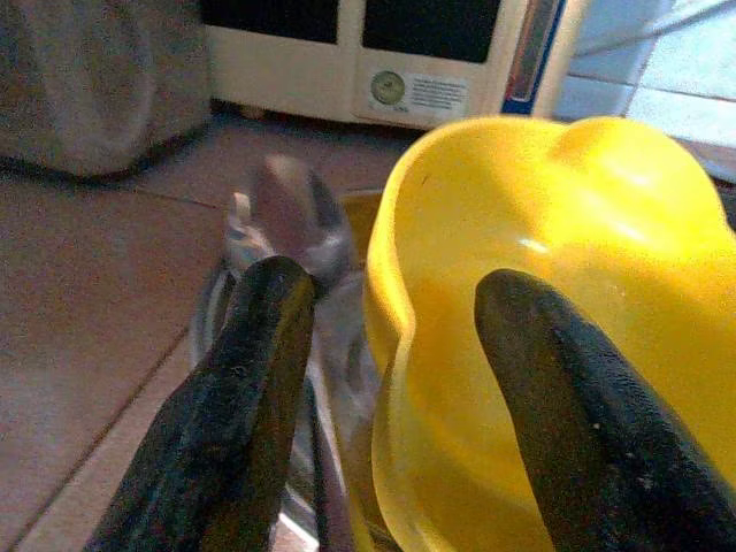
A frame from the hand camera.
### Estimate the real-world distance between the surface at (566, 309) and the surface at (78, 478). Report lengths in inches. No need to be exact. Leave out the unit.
5

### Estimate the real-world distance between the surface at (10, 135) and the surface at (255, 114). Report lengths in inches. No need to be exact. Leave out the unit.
6

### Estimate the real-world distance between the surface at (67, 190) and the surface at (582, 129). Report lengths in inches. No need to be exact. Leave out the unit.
10

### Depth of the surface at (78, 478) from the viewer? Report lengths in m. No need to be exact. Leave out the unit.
0.13

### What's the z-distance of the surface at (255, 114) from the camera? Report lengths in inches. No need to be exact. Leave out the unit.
12

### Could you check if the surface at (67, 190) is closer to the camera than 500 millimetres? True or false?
True

